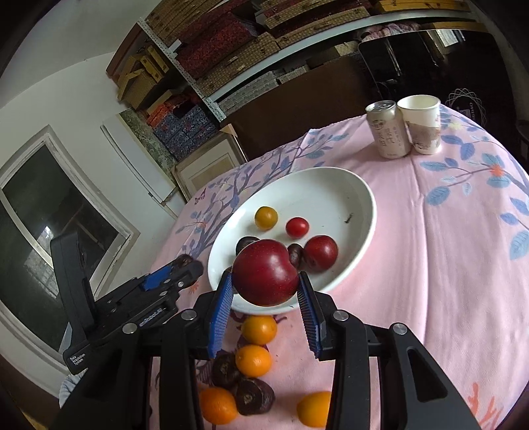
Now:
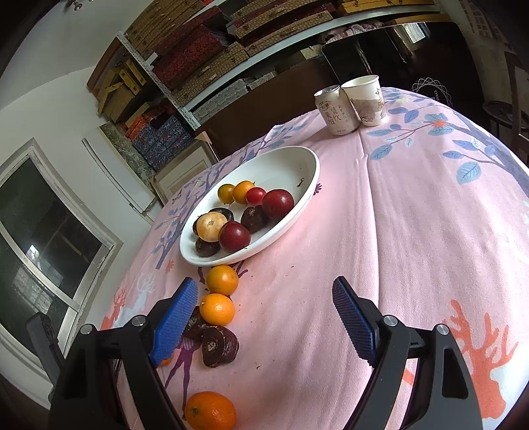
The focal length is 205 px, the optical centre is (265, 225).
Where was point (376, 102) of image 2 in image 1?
[434, 130]
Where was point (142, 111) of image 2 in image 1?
[165, 99]
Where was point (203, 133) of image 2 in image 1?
[229, 125]
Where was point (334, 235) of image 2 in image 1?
[385, 296]
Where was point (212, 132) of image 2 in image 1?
[238, 124]
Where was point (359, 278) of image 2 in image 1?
hidden
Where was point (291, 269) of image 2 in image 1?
hidden
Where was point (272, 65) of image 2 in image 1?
[303, 59]
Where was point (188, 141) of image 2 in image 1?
[213, 132]
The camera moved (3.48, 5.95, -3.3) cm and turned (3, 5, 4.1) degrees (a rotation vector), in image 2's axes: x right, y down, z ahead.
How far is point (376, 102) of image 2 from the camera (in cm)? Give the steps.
Same point in image 1: (434, 130)
Lens distortion: too large to triangulate
Depth by eye: about 25.8 cm
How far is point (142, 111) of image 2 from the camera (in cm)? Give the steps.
Same point in image 1: (165, 99)
Lens distortion: too large to triangulate
Depth by eye: about 120.9 cm
